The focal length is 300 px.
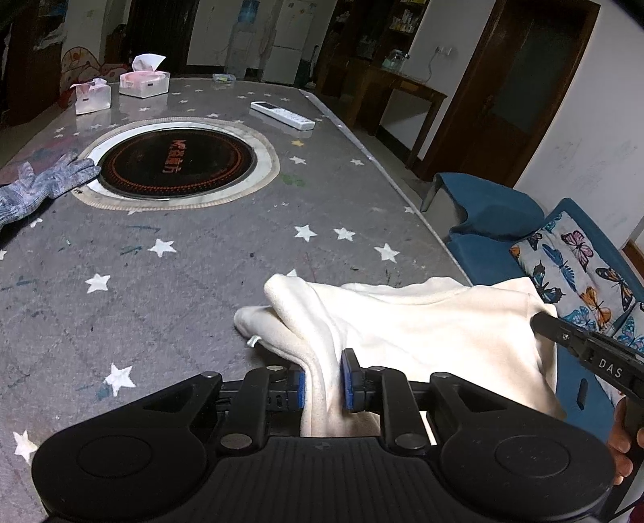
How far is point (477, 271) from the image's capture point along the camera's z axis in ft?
3.138

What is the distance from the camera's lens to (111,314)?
180 mm

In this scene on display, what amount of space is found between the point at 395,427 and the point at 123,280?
228 mm

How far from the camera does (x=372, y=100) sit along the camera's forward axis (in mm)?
2738

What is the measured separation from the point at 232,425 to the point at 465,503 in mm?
57

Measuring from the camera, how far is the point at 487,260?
101.4 centimetres

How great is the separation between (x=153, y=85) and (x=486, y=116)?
7.270ft

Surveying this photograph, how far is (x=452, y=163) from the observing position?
7.130 feet

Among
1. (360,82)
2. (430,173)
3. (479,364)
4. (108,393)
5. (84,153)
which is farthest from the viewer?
(430,173)

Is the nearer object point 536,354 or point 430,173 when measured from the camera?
point 536,354

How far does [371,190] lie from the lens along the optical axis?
0.419 metres

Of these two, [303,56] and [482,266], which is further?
[303,56]

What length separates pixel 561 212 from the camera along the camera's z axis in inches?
44.85

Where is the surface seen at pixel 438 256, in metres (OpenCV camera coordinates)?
(0.144, -0.033, 0.354)

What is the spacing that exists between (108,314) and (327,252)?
207mm

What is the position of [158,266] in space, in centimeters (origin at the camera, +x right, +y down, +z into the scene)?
(-13.8, -1.4, 22.3)

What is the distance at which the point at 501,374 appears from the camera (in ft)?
0.605

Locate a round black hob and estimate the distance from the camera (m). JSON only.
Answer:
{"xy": [177, 163], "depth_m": 0.344}
